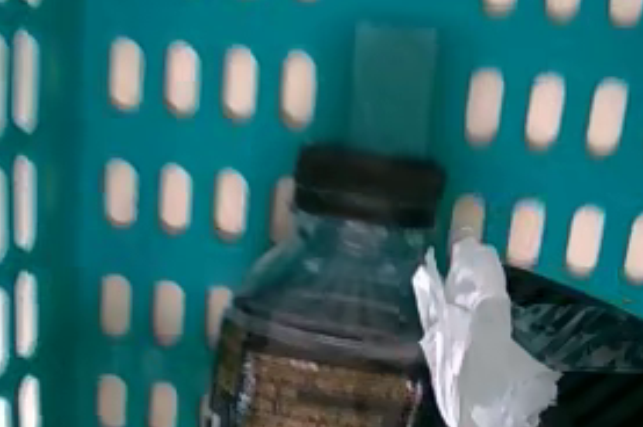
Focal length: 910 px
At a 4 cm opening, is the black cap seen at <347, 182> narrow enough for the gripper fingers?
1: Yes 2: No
1: Yes
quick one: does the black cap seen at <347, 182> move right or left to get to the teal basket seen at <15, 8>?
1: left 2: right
1: left
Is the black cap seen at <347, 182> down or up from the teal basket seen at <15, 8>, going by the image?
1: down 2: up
1: down
